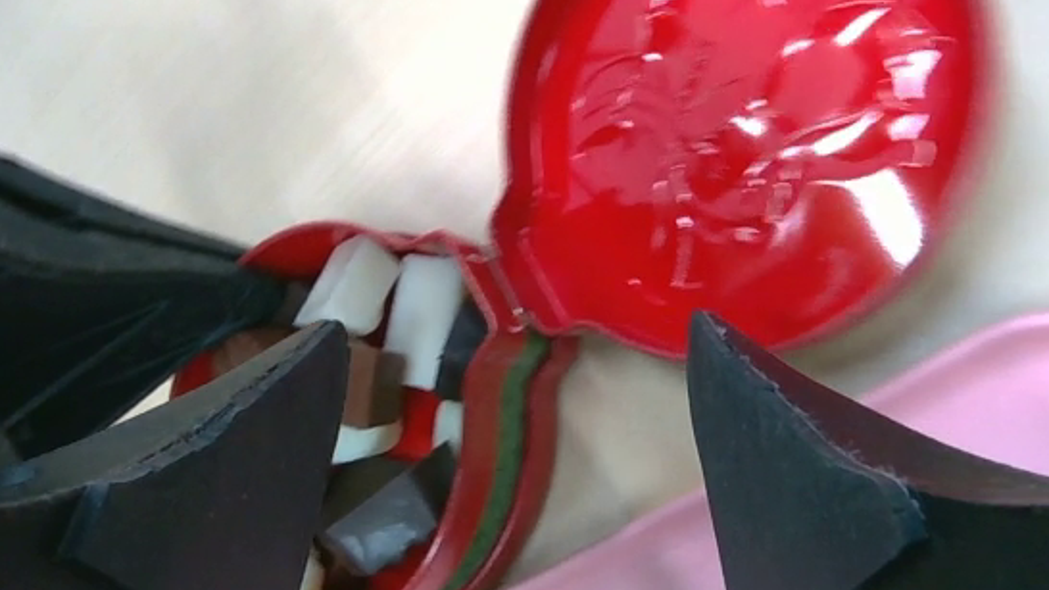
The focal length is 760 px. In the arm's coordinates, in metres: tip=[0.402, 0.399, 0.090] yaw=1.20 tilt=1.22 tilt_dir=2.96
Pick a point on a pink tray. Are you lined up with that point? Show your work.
Pink tray: at (1044, 393)
Where the gripper would land if lowered straight down: (624, 367)
Gap right in the picture ≈ 0.091 m
Gap up in the picture ≈ -0.012 m
Picture right, in the arm's axes = (cos(yaw), sin(yaw)) = (cos(1.20), sin(1.20)) = (0.362, 0.932)
Picture up, in the arm's axes = (-sin(yaw), cos(yaw)) = (-0.932, 0.362)
Move = gap right × picture right + gap up × picture up = 0.091 × (0.362, 0.932) + (-0.012) × (-0.932, 0.362) = (0.044, 0.080) m
New position = tip + move = (0.402, 0.399) + (0.044, 0.080) = (0.446, 0.479) m
Distance to move = √(0.044² + 0.080²) = 0.091 m
Lined up (within 0.02 m)? 0.091 ≥ 0.02, so no
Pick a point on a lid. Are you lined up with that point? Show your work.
Lid: at (754, 58)
Where the gripper would land if lowered straight down: (624, 367)
Gap right in the picture ≈ 0.048 m
Gap up in the picture ≈ 0.059 m
Picture right, in the arm's axes = (cos(yaw), sin(yaw)) = (cos(1.20), sin(1.20)) = (0.362, 0.932)
Picture up, in the arm's axes = (-sin(yaw), cos(yaw)) = (-0.932, 0.362)
Move = gap right × picture right + gap up × picture up = 0.048 × (0.362, 0.932) + 0.059 × (-0.932, 0.362) = (-0.038, 0.066) m
New position = tip + move = (0.402, 0.399) + (-0.038, 0.066) = (0.364, 0.465) m
Distance to move = √((-0.038)² + 0.066²) = 0.076 m
Lined up (within 0.02 m)? 0.076 ≥ 0.02, so no
